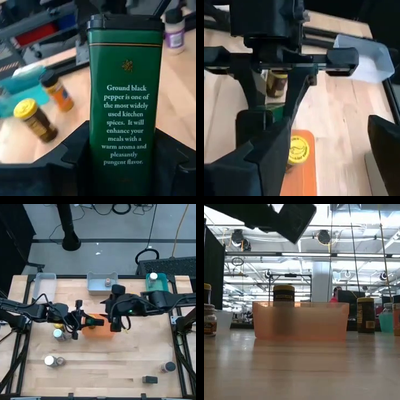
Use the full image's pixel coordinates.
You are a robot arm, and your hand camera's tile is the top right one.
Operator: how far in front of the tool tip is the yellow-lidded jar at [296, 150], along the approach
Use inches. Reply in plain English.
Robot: Looking down the gripper's axis, the fingertips are behind the yellow-lidded jar at [296, 150] by 7 in.
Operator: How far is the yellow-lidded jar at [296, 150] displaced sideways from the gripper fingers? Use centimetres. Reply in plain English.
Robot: Centering the tool tip on the yellow-lidded jar at [296, 150] calls for a sideways translation of 4 cm left.
